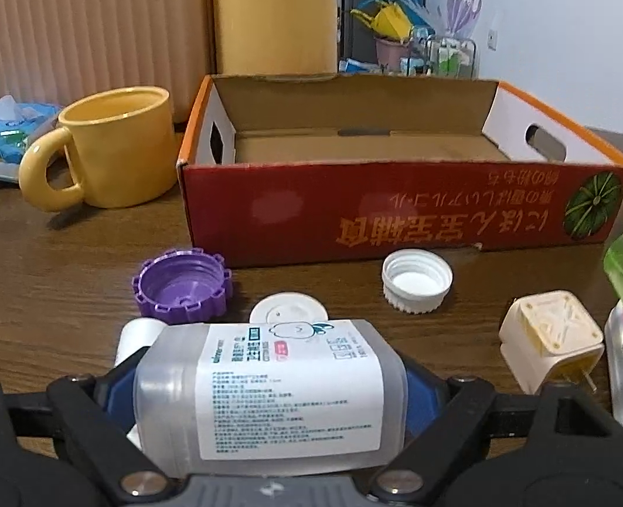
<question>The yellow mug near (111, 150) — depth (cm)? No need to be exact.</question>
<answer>Roughly 30 cm from the viewpoint.</answer>
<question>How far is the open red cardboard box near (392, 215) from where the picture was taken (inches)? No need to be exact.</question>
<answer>Approximately 10 in.</answer>
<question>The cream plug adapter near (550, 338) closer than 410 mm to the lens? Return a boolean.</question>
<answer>true</answer>
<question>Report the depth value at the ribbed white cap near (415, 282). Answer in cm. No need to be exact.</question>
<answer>About 25 cm from the camera.</answer>
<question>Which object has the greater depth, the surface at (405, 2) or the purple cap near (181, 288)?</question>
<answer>It's the surface at (405, 2).</answer>
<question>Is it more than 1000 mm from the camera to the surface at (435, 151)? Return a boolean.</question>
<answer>false</answer>
